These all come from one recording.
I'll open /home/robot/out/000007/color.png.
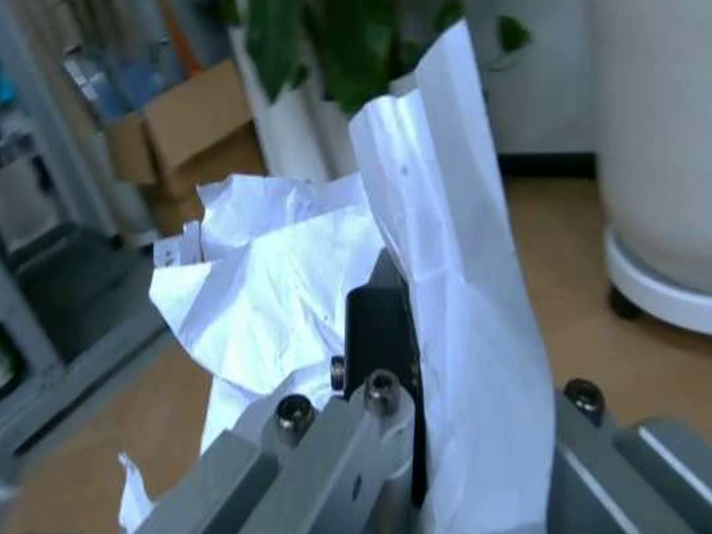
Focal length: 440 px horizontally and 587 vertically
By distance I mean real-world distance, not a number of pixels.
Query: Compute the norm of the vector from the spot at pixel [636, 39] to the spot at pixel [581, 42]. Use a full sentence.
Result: The real-world distance between the spot at pixel [636, 39] and the spot at pixel [581, 42] is approximately 60.6 centimetres.
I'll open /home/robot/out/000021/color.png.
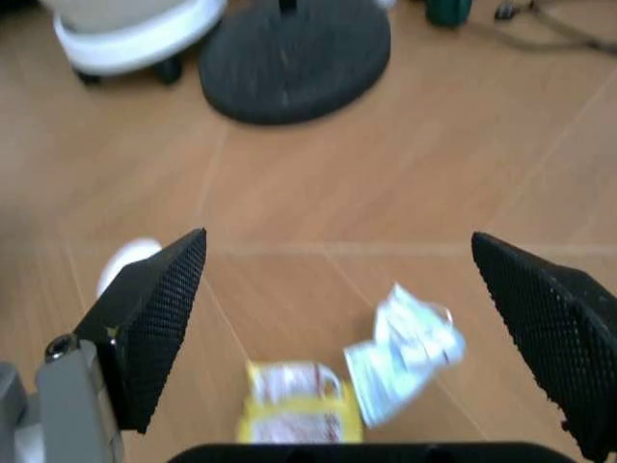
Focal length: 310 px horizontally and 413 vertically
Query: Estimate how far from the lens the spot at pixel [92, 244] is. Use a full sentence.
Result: Relative to the camera, the spot at pixel [92, 244] sits at a depth of 48.9 centimetres.
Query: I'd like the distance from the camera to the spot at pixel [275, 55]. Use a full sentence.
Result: Looking through the camera, the spot at pixel [275, 55] is about 60.8 centimetres away.
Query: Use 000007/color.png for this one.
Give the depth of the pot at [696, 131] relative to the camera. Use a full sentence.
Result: The camera sees the pot at [696, 131] at a depth of 59.6 centimetres.
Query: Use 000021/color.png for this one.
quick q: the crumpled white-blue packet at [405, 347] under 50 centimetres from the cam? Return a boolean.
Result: True
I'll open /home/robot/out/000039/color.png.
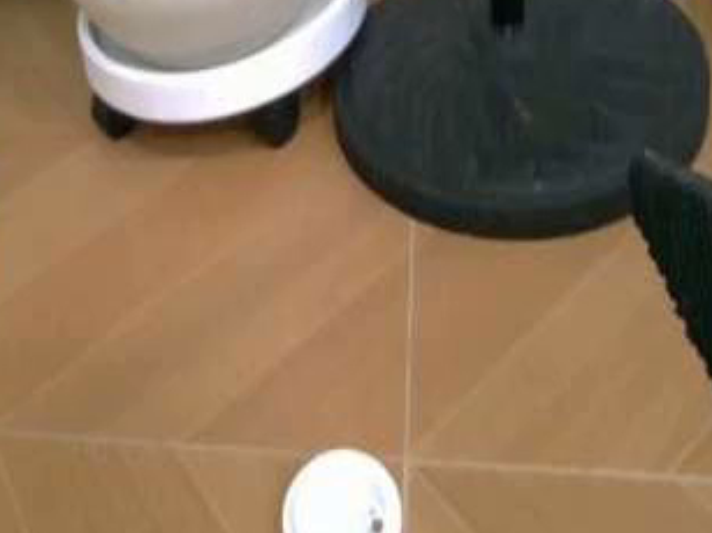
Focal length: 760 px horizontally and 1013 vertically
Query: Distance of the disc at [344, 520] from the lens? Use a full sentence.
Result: The disc at [344, 520] has a depth from the camera of 63.5 centimetres.
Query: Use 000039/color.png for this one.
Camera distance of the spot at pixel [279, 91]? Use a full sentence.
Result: The estimated depth of the spot at pixel [279, 91] from the camera is 87.9 centimetres.
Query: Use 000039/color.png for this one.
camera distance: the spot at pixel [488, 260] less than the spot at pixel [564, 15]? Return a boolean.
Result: True
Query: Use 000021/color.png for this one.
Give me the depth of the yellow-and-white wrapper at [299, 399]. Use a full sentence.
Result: Relative to the camera, the yellow-and-white wrapper at [299, 399] sits at a depth of 32.2 centimetres.
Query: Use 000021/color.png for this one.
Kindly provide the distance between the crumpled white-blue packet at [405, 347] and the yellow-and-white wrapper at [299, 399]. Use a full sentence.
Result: The estimated distance from the yellow-and-white wrapper at [299, 399] to the crumpled white-blue packet at [405, 347] is 11.6 centimetres.
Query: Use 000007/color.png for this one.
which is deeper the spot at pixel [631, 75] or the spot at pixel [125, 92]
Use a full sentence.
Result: In terms of distance to the camera, between the spot at pixel [631, 75] and the spot at pixel [125, 92] the larger belongs to the spot at pixel [125, 92].
